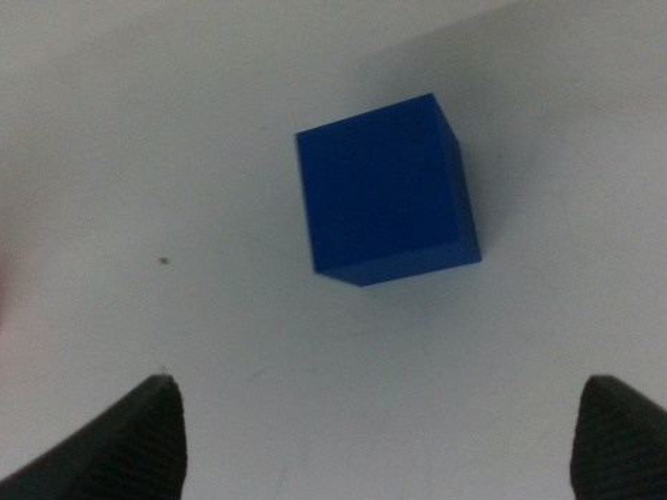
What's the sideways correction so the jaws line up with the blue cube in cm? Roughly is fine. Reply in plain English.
Laterally, the blue cube lies away from the gripper tips by 1 centimetre right.
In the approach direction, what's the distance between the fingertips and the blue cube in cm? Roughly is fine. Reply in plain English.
Ignoring sideways offset, the blue cube is ahead of the fingertips along the approach axis by 10 centimetres.
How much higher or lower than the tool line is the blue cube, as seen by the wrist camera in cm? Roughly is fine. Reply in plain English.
From the hand camera's perspective, the blue cube is offset from the gripper centerline by 1 centimetre up.
